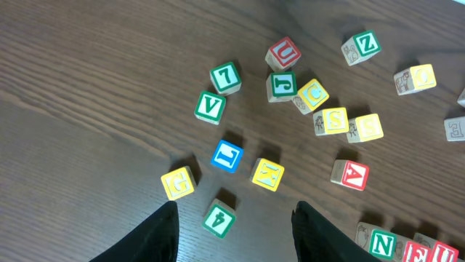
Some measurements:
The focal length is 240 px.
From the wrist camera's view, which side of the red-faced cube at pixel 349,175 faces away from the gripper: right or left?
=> right
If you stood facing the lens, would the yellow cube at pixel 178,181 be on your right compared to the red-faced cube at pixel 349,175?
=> yes
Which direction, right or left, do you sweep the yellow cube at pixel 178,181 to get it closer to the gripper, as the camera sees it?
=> right
